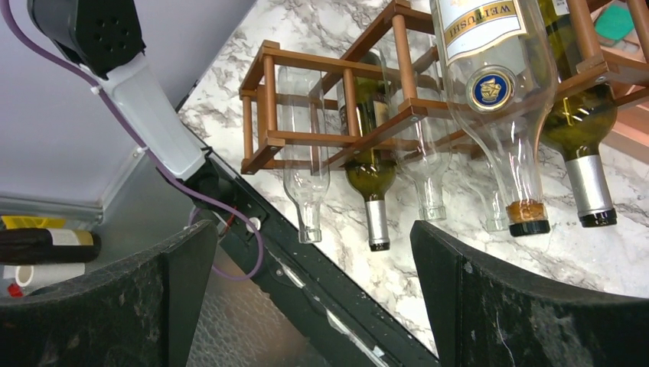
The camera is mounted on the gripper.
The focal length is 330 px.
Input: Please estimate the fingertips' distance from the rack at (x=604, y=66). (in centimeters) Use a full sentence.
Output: The rack at (x=604, y=66) is located 28.0 centimetres from the end effector's fingertips.
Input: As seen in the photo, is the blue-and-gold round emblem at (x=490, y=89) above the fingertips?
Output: Yes.
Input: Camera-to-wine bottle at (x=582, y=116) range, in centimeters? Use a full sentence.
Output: Relative to the camera, the wine bottle at (x=582, y=116) sits at a depth of 32.1 centimetres.
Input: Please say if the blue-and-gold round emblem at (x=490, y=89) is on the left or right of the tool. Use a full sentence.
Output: To line up with the blue-and-gold round emblem at (x=490, y=89), the gripper must shift right.
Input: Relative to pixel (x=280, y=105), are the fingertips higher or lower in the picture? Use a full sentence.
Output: In the picture, the fingertips appear lower than pixel (x=280, y=105).
